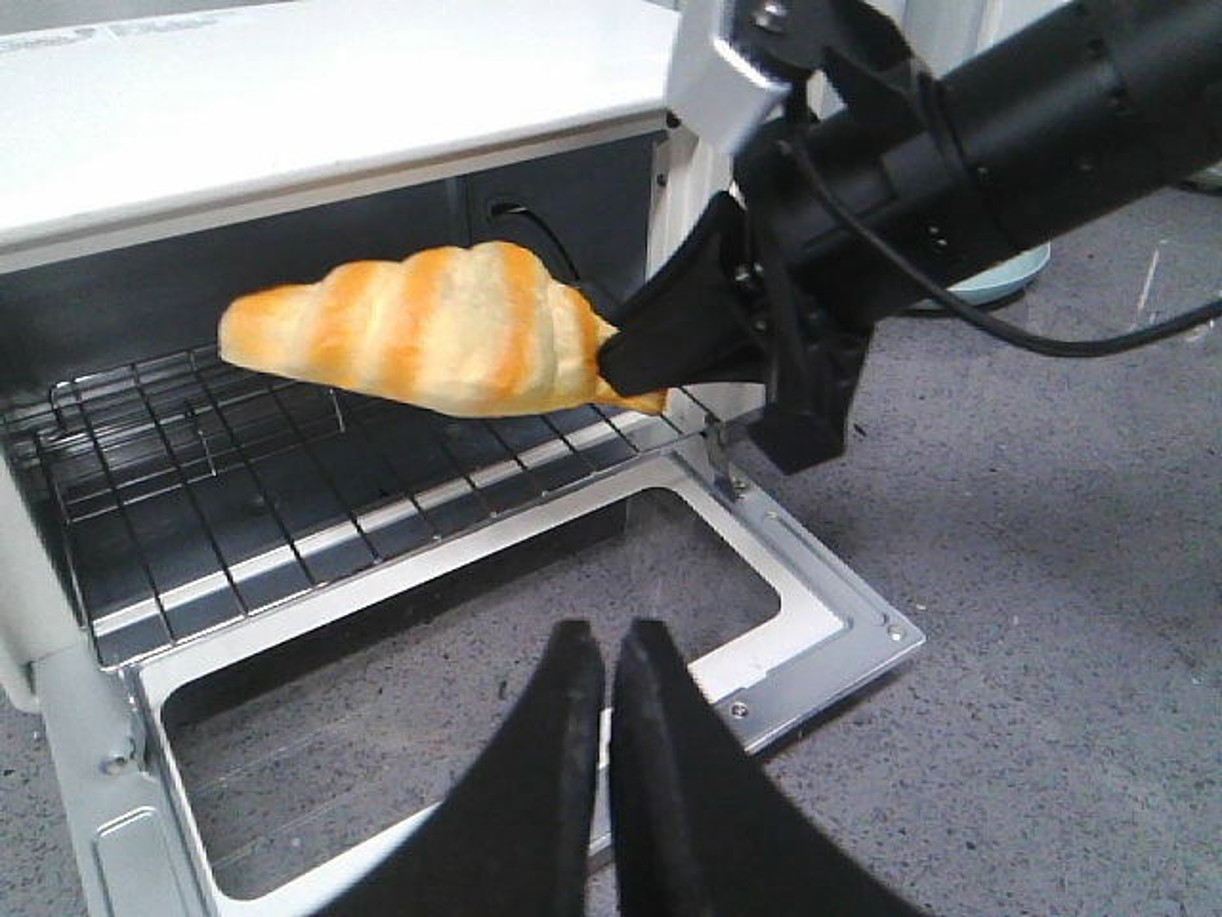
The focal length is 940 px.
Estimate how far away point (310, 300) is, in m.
0.30
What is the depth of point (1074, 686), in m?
0.38
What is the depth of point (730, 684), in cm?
33.8
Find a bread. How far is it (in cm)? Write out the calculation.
Position in the image: (464, 333)
Opposite edges: (220, 336), (609, 326)
Size in the image = sqrt((609 - 220)**2 + (336 - 326)**2) = 389 px
Real size ~ 12.5 cm
Depth = focal length * real size / size in the image = 940 * 12.5 / 389 = 30.2 cm
